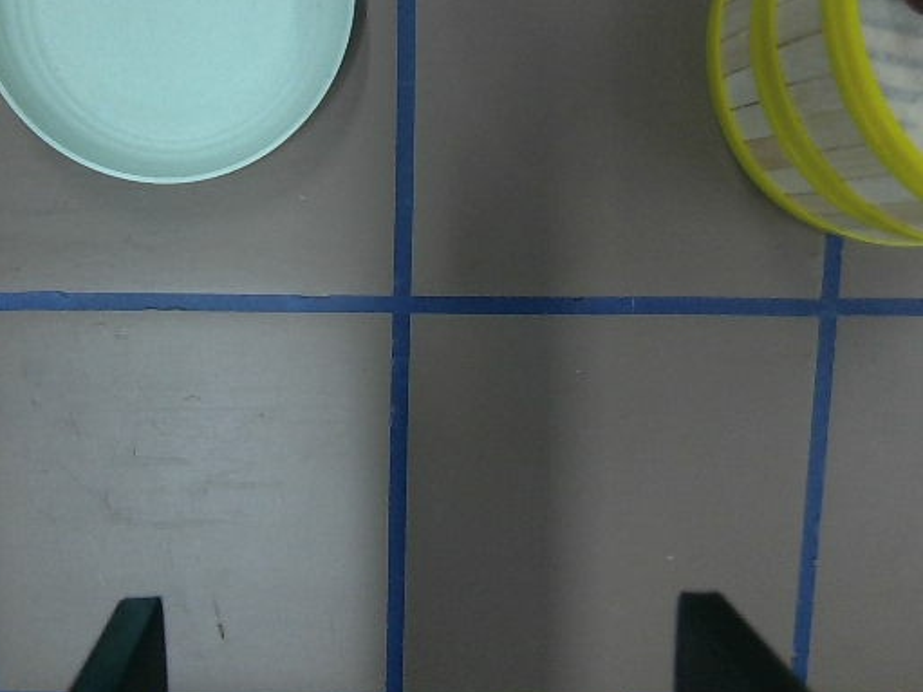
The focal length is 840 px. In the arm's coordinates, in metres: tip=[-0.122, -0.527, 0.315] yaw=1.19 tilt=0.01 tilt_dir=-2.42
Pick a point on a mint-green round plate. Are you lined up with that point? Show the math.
Mint-green round plate: at (161, 20)
Spot straight below the gripper: (377, 358)
Gap right in the image ≈ -0.116 m
Gap up in the image ≈ 0.186 m
Image right, in the arm's axes = (cos(yaw), sin(yaw)) = (cos(1.19), sin(1.19)) = (0.372, 0.928)
Image up, in the arm's axes = (-sin(yaw), cos(yaw)) = (-0.928, 0.372)
Move = gap right * image right + gap up * image up = -0.116 * (0.372, 0.928) + 0.186 * (-0.928, 0.372) = (-0.216, -0.038) m
New position = tip + move = (-0.122, -0.527) + (-0.216, -0.038) = (-0.338, -0.565) m
Length of the move = sqrt((-0.216)^2 + (-0.038)^2) = 0.219 m
Lined up (within 0.02 m)? 0.219 >= 0.02, so no
